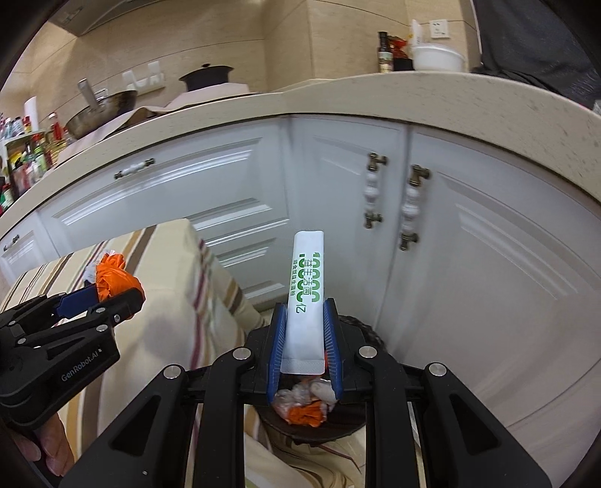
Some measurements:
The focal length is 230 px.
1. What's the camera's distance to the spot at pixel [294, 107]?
46 cm
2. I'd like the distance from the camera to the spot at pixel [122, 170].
40 cm
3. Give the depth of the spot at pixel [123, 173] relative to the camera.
40 cm
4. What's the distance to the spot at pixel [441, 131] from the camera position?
20 cm
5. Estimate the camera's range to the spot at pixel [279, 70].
73 cm
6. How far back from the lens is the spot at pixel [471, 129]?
14 cm
